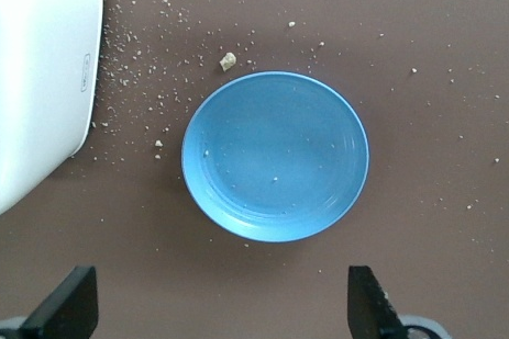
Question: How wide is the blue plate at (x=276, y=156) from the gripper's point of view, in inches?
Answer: About 7.7 in

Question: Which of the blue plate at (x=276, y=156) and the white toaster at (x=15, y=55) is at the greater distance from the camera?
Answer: The blue plate

